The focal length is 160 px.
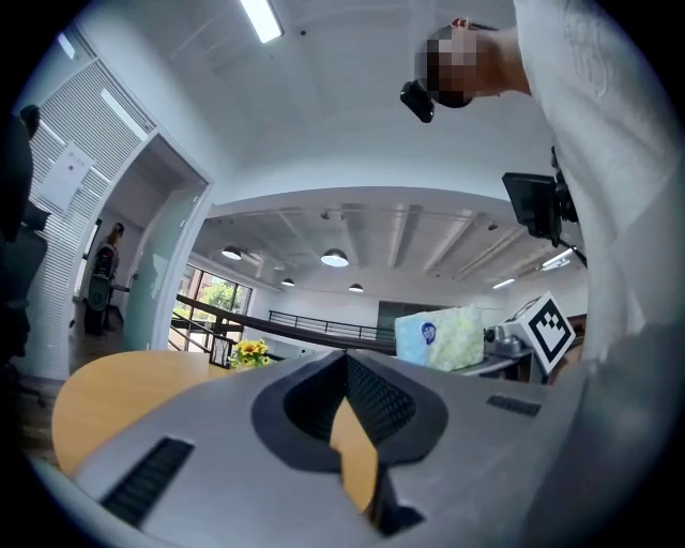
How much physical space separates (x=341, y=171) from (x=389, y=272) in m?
5.517

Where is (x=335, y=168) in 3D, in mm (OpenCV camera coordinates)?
(-55, -949, 1300)

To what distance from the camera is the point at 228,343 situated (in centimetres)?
62.1

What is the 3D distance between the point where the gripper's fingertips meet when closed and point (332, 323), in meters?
6.371

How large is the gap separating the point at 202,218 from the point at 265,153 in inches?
45.61

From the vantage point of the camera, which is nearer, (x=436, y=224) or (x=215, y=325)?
(x=215, y=325)

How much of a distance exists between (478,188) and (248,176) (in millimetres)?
2338

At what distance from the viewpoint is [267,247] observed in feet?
16.643

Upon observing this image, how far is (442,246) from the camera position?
13.863 ft

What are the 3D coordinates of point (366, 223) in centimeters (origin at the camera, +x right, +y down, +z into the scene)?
(62.3, -127.0, 390.4)

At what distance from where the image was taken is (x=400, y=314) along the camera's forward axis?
598.2cm

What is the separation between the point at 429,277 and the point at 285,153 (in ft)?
21.121

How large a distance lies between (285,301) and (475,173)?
6.834 meters

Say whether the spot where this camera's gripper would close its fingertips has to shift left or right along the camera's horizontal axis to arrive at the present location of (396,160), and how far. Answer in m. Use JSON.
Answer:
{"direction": "right", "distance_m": 0.473}

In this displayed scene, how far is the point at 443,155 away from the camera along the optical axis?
44.63 inches

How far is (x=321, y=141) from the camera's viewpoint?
153.2 centimetres

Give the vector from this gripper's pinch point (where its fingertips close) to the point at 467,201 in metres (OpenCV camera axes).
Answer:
(0.990, -0.628, 0.921)

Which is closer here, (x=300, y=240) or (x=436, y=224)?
(x=436, y=224)

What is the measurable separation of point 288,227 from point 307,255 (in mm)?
1666

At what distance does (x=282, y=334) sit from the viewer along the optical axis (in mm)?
1009

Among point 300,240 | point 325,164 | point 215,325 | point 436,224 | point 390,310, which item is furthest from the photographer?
point 390,310

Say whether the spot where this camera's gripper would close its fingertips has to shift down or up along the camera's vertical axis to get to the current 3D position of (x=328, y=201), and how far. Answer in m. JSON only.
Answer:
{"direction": "up", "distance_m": 0.697}

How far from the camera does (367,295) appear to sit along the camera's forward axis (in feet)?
20.470

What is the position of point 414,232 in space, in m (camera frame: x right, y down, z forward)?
(1.980, -1.115, 4.084)

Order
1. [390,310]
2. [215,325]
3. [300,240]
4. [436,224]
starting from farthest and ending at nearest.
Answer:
[390,310]
[300,240]
[436,224]
[215,325]

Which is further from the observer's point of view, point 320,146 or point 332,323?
point 332,323

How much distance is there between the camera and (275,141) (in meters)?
1.790
